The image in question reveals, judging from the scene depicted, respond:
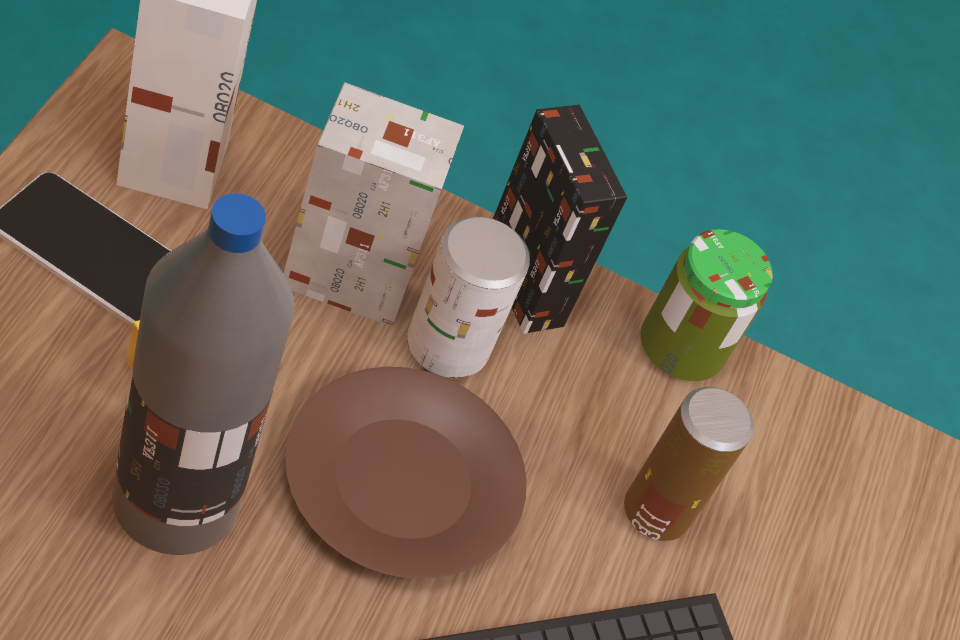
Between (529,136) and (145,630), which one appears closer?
(145,630)

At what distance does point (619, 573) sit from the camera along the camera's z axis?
1239 mm

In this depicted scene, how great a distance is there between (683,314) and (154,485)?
17.09 inches

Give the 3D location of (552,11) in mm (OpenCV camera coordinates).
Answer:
(118, -504, 2791)

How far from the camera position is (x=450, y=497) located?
4.058ft

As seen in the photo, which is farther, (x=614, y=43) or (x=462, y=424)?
(x=614, y=43)

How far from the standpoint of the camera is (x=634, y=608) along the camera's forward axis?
1208mm

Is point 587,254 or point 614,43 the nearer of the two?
point 587,254

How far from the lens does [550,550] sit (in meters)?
1.236

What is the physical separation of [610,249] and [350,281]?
125.5 cm

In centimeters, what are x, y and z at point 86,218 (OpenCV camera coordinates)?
(-29.9, -7.7, 129.8)

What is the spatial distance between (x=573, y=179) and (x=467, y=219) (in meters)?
0.082

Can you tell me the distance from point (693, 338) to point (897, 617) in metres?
0.258

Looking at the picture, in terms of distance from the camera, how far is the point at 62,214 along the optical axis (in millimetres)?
1295

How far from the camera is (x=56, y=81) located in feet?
7.987

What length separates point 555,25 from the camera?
277.3cm

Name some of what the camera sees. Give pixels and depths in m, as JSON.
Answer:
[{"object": "phone", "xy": [82, 243], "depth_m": 1.284}, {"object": "plate", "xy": [406, 472], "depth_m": 1.240}]

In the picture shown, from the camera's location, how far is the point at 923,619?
1.283 metres
